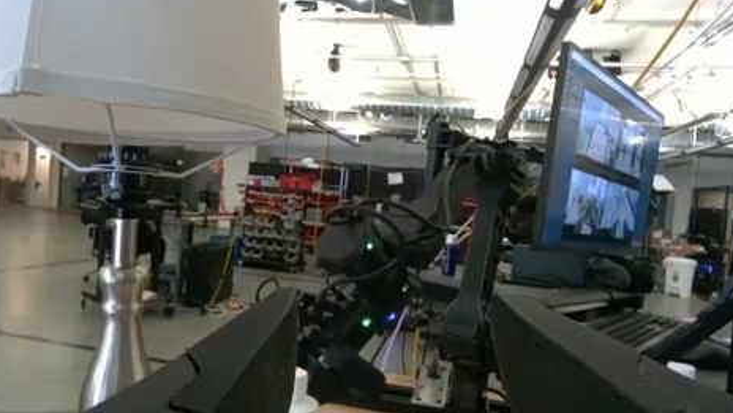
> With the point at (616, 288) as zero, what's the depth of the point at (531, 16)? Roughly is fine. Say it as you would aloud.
Two hundred eighty centimetres.
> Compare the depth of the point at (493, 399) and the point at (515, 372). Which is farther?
The point at (493, 399).
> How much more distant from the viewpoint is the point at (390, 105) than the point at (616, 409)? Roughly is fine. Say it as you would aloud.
Five hundred fifty-three centimetres.
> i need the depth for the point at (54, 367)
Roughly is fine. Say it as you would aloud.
Two hundred seventy-six centimetres.
